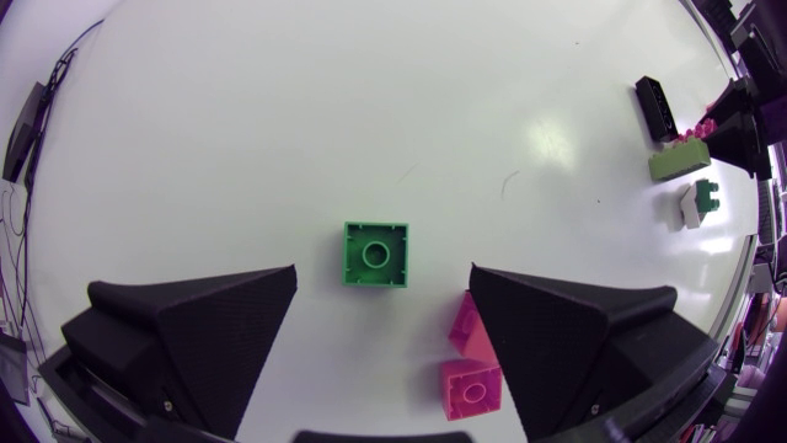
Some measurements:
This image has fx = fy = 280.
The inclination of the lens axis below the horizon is 83 degrees.
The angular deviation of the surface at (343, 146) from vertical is 90 degrees.
